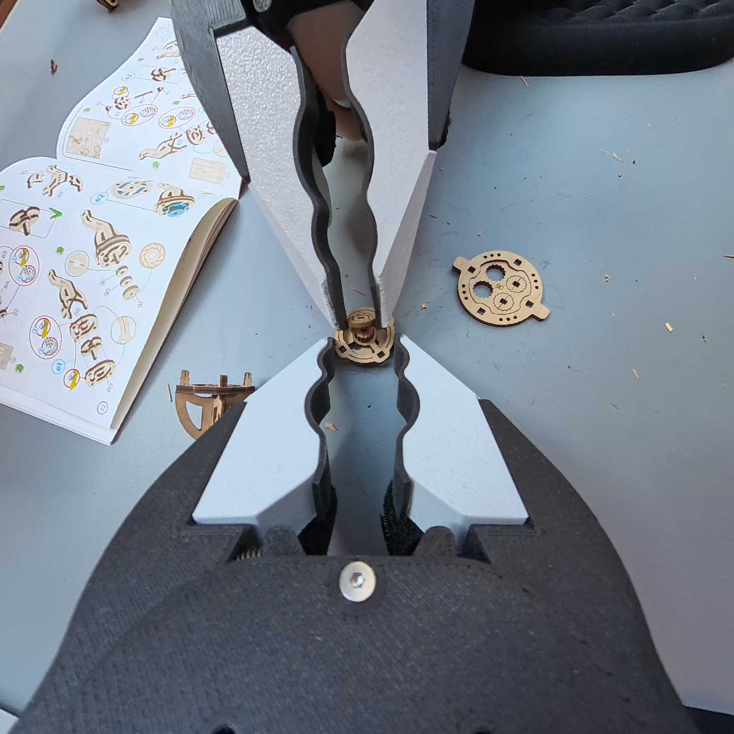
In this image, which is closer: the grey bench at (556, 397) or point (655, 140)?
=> grey bench at (556, 397)
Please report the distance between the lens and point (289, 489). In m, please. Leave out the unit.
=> 0.068
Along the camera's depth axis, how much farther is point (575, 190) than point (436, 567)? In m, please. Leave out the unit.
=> 0.120
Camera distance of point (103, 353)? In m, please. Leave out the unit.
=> 0.160
